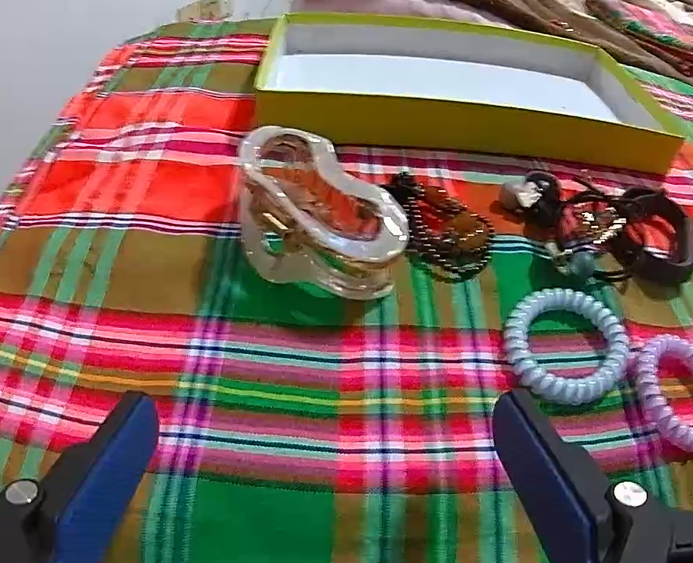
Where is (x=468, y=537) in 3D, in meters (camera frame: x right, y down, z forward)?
(0.038, 0.079, 0.125)

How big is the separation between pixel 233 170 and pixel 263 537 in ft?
0.583

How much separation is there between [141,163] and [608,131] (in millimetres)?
271

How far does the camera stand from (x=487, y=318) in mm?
183

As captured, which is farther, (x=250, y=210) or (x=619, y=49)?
(x=619, y=49)

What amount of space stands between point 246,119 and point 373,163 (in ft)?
0.284

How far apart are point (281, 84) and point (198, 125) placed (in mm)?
76

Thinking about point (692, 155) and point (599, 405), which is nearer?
point (599, 405)

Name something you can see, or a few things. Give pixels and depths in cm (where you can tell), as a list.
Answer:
- pale blue spiral tie (567, 345)
- black wristband (665, 231): 22.8 cm
- lilac spiral tie (677, 391)
- empty yellow-green box (452, 117): 23.9 cm
- dark bead bracelet (445, 231)
- clear chunky bangle (316, 224)

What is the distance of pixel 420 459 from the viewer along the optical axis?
0.142 metres

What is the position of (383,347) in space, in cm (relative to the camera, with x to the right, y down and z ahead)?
(1.4, 2.4, 17.3)

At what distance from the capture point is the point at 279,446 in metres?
0.142

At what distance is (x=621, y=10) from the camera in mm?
658

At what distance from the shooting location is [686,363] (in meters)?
0.164

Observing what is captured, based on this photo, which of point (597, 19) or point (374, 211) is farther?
point (597, 19)

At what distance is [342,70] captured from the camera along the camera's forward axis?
12.64 inches

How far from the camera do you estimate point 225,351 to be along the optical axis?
166 mm

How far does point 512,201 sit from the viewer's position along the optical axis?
0.221 meters
